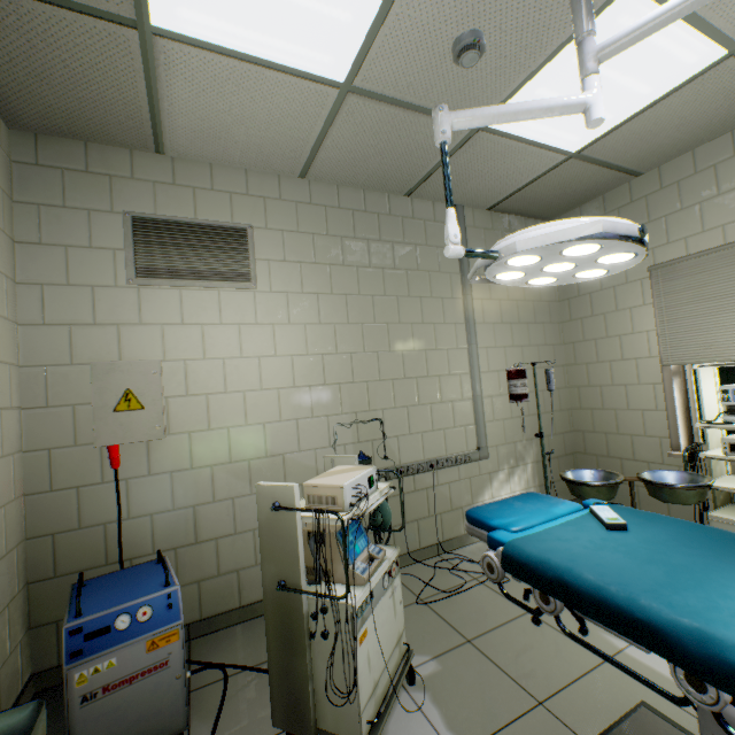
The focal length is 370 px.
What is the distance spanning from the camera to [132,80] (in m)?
1.96

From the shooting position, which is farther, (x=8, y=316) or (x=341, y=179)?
(x=341, y=179)

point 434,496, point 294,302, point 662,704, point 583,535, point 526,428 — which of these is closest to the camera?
point 583,535

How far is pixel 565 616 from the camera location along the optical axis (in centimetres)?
234

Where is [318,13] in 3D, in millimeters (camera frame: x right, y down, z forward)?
(-225, -1631, 1691)

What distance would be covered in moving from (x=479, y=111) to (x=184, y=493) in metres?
2.68

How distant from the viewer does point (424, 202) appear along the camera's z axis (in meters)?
3.55

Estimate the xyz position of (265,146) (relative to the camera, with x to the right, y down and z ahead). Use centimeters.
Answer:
(-71, -155, 257)

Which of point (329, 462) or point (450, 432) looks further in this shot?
point (450, 432)

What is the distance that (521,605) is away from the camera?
141 cm

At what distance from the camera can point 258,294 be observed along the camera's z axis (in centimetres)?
280

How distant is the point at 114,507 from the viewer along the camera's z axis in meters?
2.31

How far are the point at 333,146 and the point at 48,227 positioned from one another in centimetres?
191

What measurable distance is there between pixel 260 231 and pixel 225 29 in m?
1.25

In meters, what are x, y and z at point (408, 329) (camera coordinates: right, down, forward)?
(0.37, -0.35, 3.36)

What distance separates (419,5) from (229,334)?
2.14 meters

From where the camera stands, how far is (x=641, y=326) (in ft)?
11.5

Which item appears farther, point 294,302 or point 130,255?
point 294,302

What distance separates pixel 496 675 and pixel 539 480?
2.34m

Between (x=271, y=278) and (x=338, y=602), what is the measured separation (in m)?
2.22

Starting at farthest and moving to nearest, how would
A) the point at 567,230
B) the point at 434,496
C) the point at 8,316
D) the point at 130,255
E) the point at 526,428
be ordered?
the point at 526,428
the point at 434,496
the point at 130,255
the point at 8,316
the point at 567,230

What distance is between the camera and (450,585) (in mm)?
2795

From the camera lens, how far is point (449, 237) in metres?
1.35
